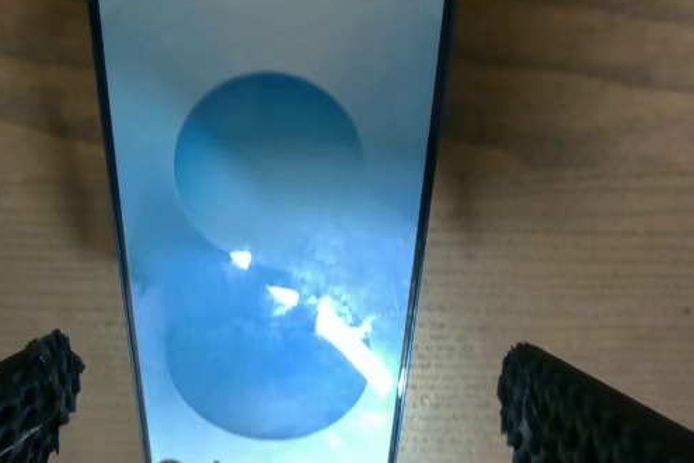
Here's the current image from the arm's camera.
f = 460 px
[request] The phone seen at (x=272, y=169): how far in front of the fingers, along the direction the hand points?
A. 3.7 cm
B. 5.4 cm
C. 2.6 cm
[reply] C
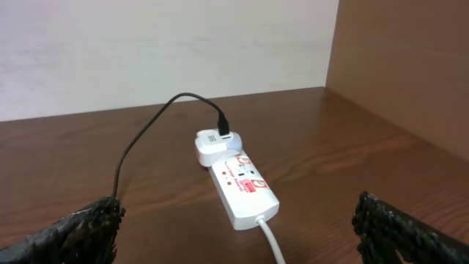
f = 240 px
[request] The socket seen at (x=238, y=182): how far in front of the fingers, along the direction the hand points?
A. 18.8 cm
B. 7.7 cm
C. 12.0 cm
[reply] A
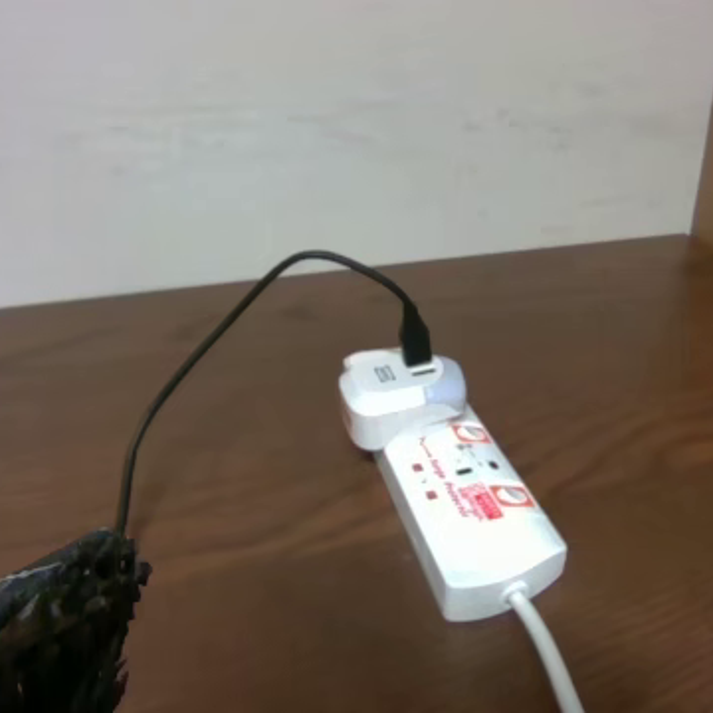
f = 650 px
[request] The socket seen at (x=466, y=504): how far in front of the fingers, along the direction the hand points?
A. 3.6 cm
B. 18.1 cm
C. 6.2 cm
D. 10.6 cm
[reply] B
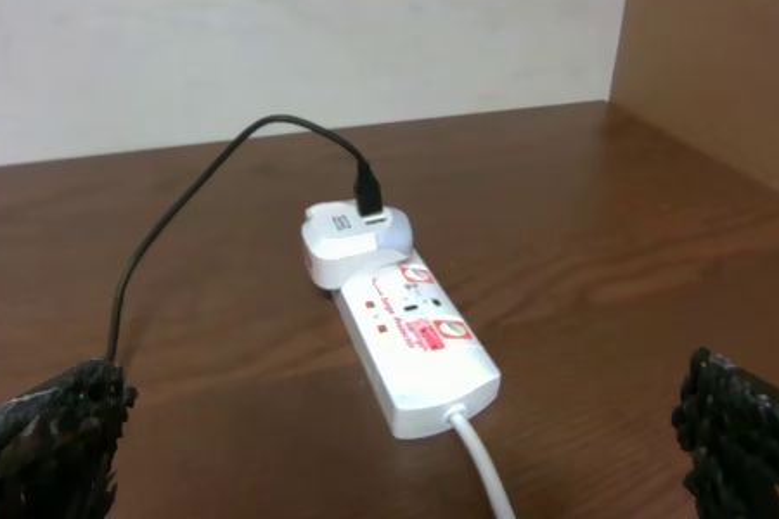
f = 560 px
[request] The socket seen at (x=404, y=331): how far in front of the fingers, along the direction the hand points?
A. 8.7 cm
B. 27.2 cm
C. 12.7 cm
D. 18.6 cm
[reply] D
